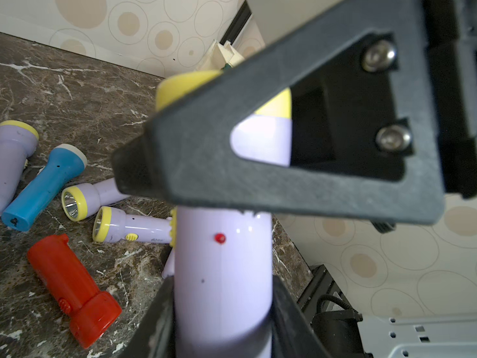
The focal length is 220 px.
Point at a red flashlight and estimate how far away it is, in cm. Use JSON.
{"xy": [90, 306], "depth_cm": 23.2}
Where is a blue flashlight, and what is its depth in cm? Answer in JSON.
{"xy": [66, 162], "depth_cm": 30.8}
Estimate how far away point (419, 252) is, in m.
0.493
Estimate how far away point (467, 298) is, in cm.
45.0
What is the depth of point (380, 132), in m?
0.065
